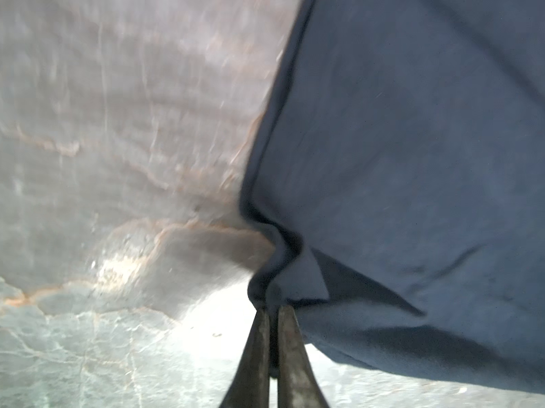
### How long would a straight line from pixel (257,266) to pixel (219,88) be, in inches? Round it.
4in

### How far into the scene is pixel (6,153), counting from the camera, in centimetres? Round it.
It's roughly 10cm from the lens.

